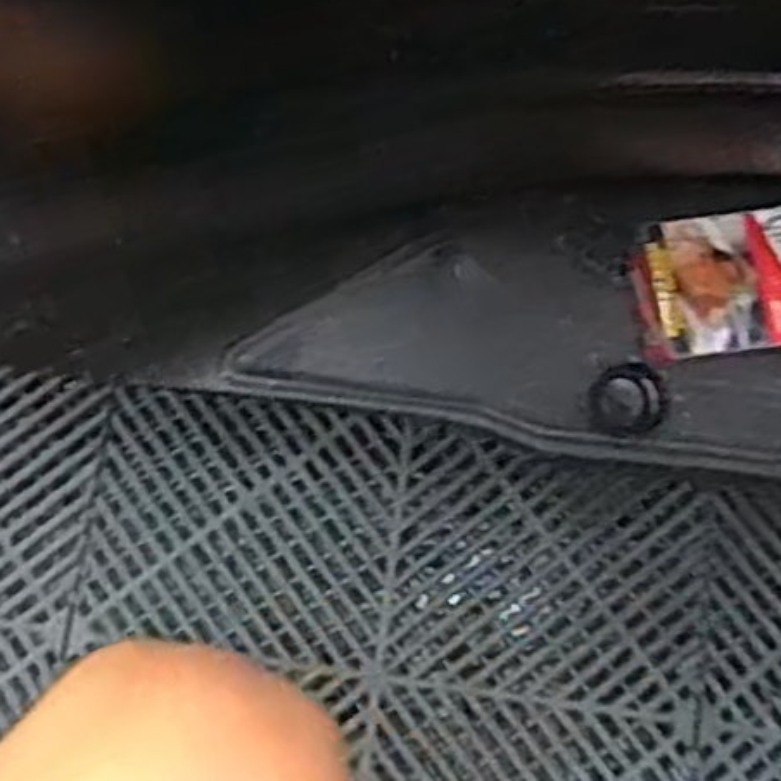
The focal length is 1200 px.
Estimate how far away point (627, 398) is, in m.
0.485
